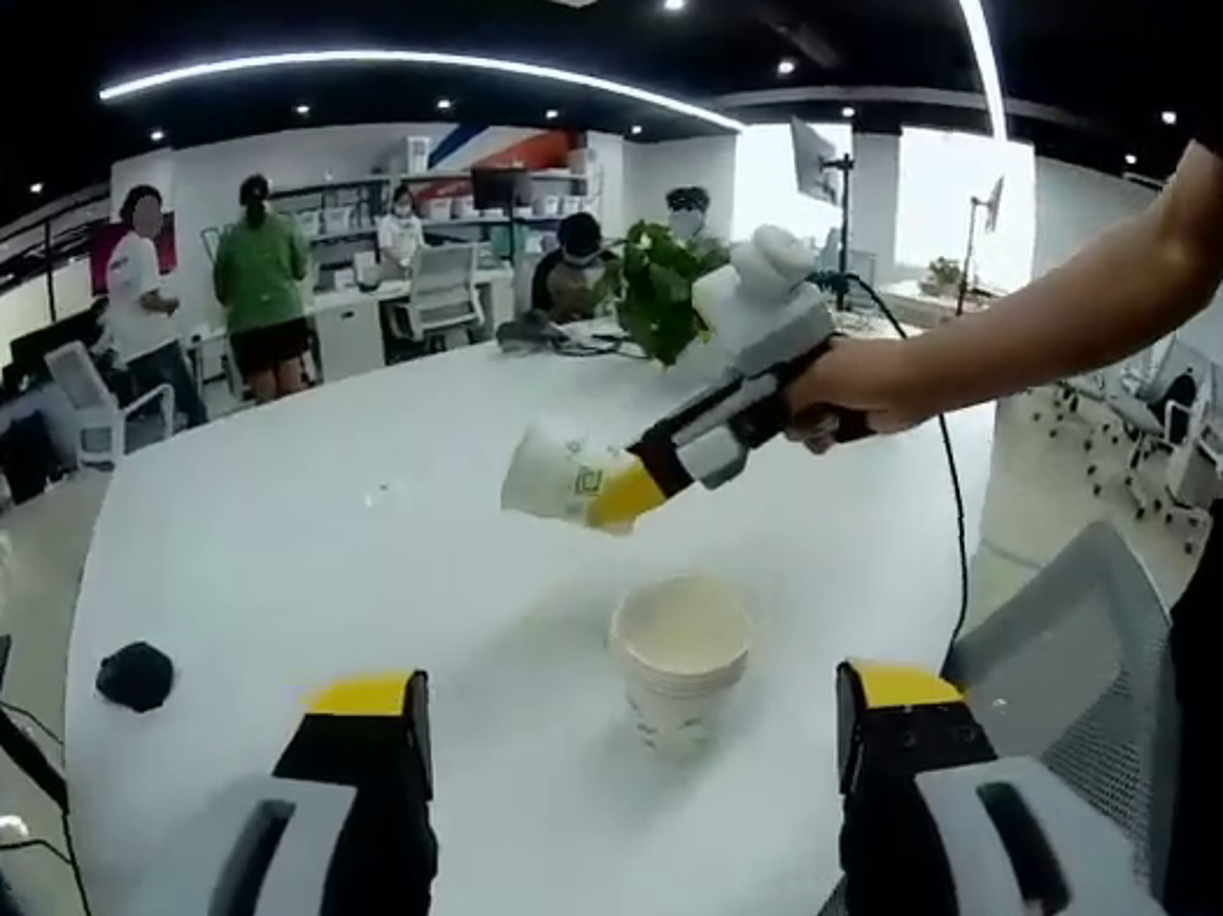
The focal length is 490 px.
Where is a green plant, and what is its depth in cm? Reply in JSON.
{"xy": [655, 269], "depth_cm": 79.9}
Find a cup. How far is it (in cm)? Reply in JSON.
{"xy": [676, 639], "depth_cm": 24.6}
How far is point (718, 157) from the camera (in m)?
5.74
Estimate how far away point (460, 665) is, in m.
0.34
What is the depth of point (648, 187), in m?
6.56
